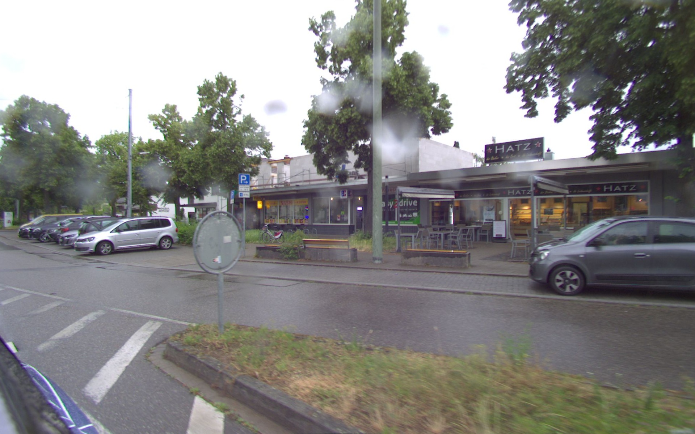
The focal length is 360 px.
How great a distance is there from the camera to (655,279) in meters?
6.59

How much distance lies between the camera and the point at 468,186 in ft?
67.6

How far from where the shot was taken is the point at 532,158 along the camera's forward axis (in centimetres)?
1739

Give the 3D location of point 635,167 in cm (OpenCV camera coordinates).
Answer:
(1198, -193, 1474)

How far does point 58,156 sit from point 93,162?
4.13 m

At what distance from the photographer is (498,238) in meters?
19.5

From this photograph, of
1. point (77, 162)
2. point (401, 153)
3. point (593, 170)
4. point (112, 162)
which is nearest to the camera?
point (593, 170)

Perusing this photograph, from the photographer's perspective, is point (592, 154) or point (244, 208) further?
point (244, 208)

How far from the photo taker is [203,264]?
42.2 ft

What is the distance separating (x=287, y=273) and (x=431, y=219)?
1413 cm

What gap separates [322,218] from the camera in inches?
1131

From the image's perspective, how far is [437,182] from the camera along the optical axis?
20544 millimetres

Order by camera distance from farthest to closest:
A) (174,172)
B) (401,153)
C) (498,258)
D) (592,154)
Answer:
(174,172) > (401,153) > (592,154) > (498,258)

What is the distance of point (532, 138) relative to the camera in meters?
17.5

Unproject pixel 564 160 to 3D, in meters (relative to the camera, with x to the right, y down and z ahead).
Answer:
(9.98, -2.44, 16.22)

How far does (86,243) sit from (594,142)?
21.0 m

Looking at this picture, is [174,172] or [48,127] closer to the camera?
[174,172]

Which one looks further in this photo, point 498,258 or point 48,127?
point 48,127

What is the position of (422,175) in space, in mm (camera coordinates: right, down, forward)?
(4669, -2242, 20922)

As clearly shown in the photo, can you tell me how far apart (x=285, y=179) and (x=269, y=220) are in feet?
14.1

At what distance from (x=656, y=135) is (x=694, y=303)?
6.84 metres

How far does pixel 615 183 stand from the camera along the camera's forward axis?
53.4 feet

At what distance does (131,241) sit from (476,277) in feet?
50.5
